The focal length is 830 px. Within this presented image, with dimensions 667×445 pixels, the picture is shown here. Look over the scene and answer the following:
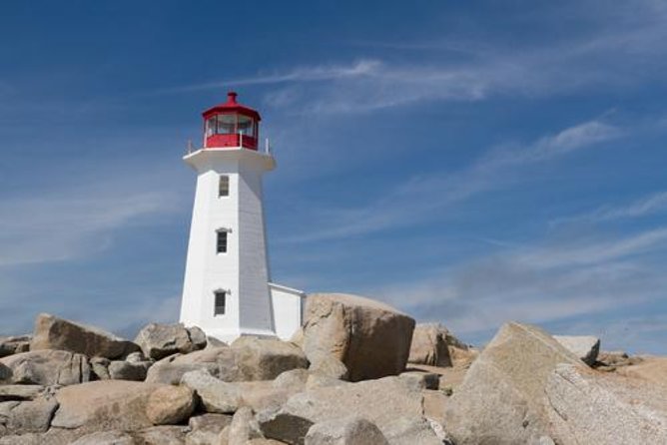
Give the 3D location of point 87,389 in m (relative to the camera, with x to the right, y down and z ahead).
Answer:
(-4.04, 2.75, 13.69)

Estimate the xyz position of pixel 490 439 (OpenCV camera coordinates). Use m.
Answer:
(1.93, 2.66, 10.21)

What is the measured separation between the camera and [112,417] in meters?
12.8

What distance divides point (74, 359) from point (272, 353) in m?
4.02

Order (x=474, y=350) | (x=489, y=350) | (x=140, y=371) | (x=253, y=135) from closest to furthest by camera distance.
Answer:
(x=489, y=350)
(x=140, y=371)
(x=474, y=350)
(x=253, y=135)

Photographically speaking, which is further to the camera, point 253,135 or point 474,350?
point 253,135

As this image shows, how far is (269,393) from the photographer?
12656 millimetres

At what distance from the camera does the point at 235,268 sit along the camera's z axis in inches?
1287

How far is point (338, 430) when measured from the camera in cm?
888

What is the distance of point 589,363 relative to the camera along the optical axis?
46.0ft

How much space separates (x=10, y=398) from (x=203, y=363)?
11.0ft

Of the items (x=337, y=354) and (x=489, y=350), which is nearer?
(x=489, y=350)

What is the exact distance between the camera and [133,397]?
1309cm

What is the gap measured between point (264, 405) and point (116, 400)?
98.0 inches

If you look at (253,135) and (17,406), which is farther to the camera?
(253,135)

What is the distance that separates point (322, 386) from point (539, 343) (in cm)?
309

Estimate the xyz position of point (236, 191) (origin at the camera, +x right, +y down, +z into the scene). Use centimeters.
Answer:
(-395, -128, 3381)

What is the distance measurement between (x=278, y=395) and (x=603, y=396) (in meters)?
5.22

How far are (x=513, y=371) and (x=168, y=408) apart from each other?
207 inches

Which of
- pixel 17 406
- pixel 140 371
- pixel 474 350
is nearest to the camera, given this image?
pixel 17 406

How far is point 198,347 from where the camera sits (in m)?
20.8

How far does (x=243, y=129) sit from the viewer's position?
3584 centimetres

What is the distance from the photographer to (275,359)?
48.4ft
